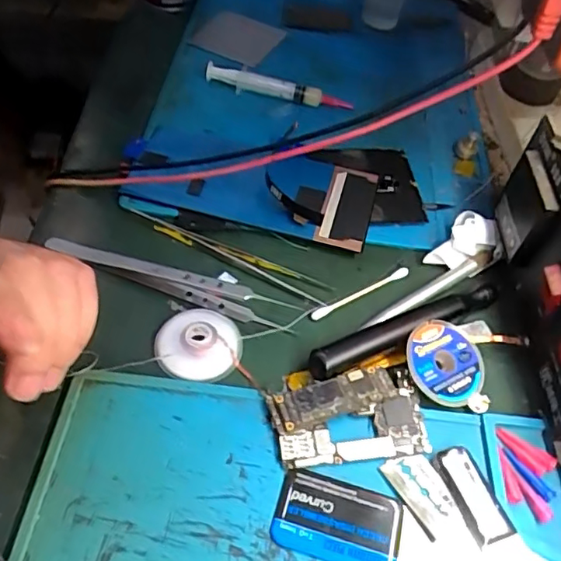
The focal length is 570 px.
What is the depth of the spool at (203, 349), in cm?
30.0
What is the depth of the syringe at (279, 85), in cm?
44.3
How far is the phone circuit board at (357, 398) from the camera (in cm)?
28.1
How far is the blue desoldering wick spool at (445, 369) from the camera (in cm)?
30.1
